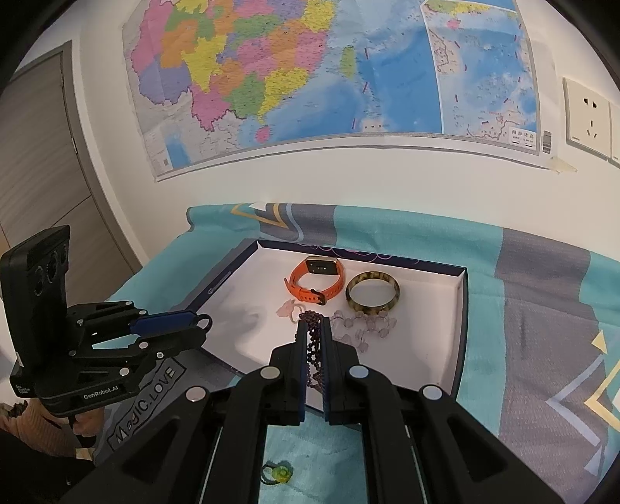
(1) Width of the orange watch please. Roughly is fine. Don't use digits.
Solution: Seven centimetres
(2) What distance is there between the orange watch near (317,264) and the map near (224,77)? Roughly is fine. Don't use digits.
Solution: Thirty-seven centimetres
(3) Along the viewing direction, how far away is the orange watch? Roughly is fine. Don't use digits.
Solution: Thirty centimetres
(4) What's the range from the camera to the map? Roughly is fine. Don't use digits.
Solution: Thirty centimetres
